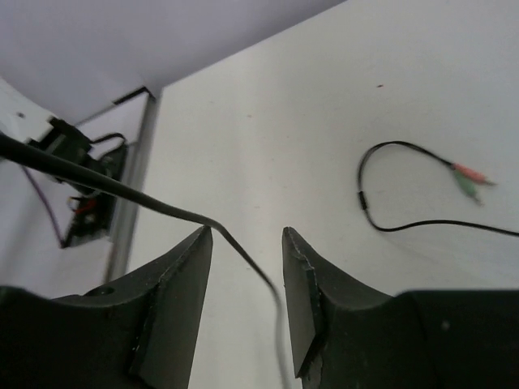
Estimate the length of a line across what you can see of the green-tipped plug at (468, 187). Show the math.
Actual size ≈ 4.6 cm
Endpoints: (453, 170), (483, 204)
Size in the image = √((483 - 453)² + (204 - 170)²) = 45 px
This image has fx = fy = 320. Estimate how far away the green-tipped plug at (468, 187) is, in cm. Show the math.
Distance from the camera = focal length × actual size / size in the image = 320 × 4.6 / 45 = 32.7 cm
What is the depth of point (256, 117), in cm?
54.4
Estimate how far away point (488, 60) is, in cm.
39.2
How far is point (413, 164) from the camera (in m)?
0.35
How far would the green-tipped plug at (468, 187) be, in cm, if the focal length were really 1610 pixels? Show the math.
Distance from the camera = focal length × actual size / size in the image = 1610 × 4.6 / 45 = 164.6 cm
